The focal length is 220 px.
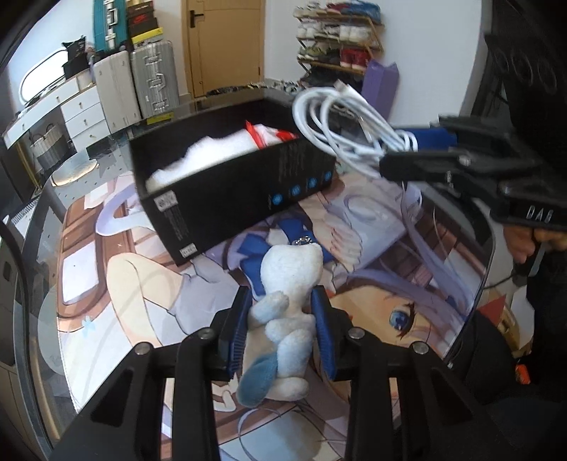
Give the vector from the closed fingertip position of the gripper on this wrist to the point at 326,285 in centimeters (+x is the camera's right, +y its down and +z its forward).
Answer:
(3.3, 0.2, 2.8)

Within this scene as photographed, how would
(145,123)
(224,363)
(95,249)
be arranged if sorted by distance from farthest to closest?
(145,123), (95,249), (224,363)

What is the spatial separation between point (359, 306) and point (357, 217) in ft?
0.304

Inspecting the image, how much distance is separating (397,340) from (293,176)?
0.513 feet

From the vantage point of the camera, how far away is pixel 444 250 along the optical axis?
0.184 metres

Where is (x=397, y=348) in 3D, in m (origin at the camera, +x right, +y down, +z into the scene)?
(0.046, 0.045, 0.070)

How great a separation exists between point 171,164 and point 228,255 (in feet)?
0.408

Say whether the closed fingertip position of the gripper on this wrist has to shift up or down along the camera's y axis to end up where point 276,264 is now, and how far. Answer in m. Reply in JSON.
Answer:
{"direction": "up", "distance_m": 0.019}

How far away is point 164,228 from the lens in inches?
5.01

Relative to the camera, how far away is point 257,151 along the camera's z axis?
0.456 feet

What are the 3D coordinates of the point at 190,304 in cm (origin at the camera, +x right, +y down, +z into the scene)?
(-6.7, 5.0, 14.3)

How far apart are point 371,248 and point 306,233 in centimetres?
6.0

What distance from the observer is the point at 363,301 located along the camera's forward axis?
0.150 m

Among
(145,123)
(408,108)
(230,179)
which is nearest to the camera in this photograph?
(230,179)

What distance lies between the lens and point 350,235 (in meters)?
0.190

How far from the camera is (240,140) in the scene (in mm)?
146

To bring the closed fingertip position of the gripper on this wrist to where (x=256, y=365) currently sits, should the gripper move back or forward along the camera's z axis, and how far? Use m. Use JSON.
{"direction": "back", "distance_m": 0.051}

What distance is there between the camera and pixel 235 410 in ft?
0.325

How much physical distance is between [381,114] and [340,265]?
152.1 centimetres

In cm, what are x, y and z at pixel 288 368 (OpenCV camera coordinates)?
(0.3, 5.7, 8.1)

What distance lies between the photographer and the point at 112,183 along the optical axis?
0.235m

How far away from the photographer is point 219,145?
0.476 ft

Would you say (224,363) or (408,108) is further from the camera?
(408,108)

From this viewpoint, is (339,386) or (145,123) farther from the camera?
(145,123)

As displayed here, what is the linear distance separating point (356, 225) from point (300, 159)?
8.1 cm

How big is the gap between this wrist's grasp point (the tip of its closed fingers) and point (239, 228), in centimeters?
7.4
